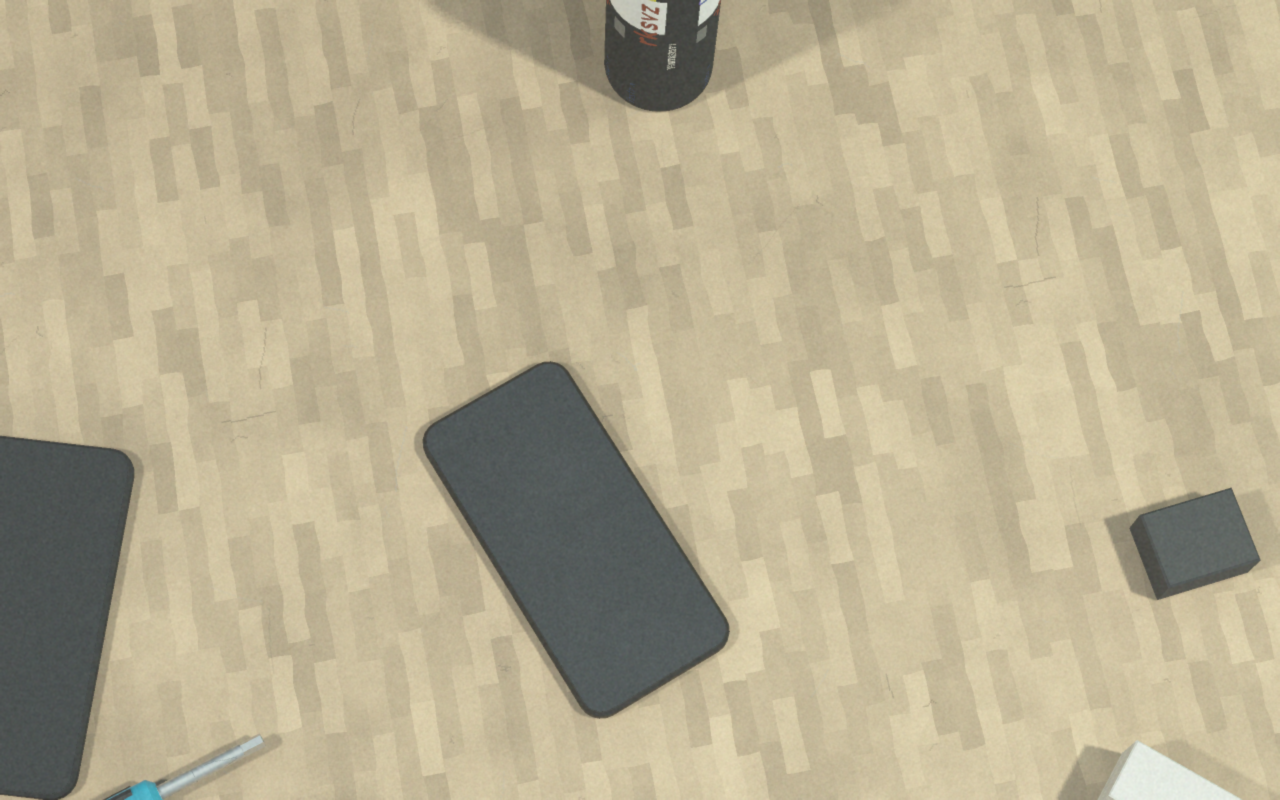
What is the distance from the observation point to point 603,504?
1113 mm

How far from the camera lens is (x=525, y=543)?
1.106 meters

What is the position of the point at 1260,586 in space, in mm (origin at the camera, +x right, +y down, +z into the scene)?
(284, 85, 1117)

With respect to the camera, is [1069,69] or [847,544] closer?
[847,544]

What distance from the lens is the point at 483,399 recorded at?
44.38 inches

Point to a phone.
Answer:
(575,539)

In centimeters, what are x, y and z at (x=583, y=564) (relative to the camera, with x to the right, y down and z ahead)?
(-2.6, 7.4, 110.3)

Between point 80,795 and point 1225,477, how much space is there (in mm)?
539

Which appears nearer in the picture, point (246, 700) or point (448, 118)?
point (246, 700)

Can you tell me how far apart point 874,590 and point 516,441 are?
0.177 meters

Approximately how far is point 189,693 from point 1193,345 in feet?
1.616

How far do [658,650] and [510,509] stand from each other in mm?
94

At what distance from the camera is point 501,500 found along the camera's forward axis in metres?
1.112

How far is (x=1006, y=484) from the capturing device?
113.0 centimetres

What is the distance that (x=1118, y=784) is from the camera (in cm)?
105.4

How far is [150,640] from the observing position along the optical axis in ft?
3.593

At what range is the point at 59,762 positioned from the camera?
1.068 meters
